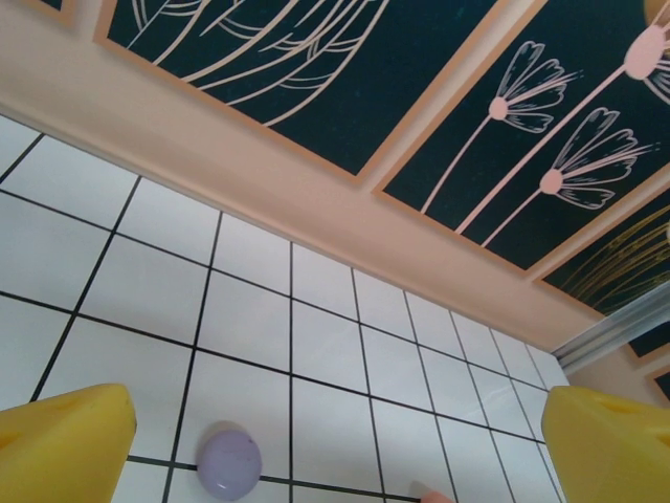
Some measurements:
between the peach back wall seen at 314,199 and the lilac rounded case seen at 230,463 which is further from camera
peach back wall
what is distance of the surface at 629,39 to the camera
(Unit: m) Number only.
0.441
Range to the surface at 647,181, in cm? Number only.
57.5
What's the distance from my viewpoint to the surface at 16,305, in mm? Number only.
309
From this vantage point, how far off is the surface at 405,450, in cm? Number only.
43.7
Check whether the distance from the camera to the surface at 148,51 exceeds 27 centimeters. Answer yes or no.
yes
